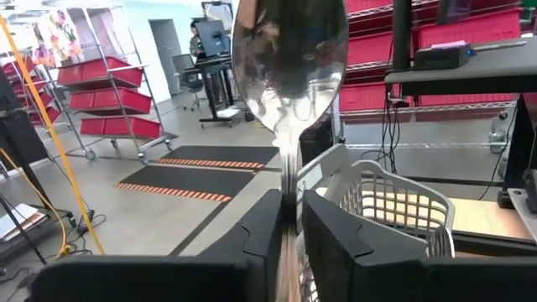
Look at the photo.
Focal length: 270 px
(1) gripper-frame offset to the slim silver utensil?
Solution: left by 2 millimetres, up by 64 millimetres, forward by 24 millimetres
